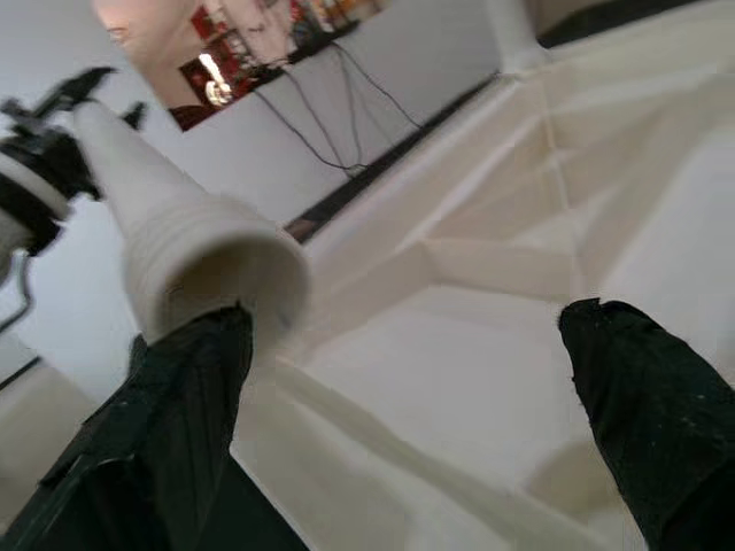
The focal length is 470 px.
Depth reading at the point at [642, 456]? Tell me briefly.
Its depth is about 7.6 cm.
Depth reading at the point at [191, 524]? Tell me briefly.
Its depth is about 7.0 cm.
Depth reading at the point at [230, 419]? Tell me briefly.
Its depth is about 8.8 cm.
Depth reading at the point at [544, 146]? Tell me briefly.
Its depth is about 37.1 cm.
Depth reading at the point at [442, 280]? Tell me briefly.
Its depth is about 28.7 cm.
Depth reading at the point at [519, 51]? Tell me briefly.
Its depth is about 45.5 cm.
I'm wondering how far the point at [230, 419] is from the point at [442, 280]. Tell me briefly.
Close to 21.3 cm.
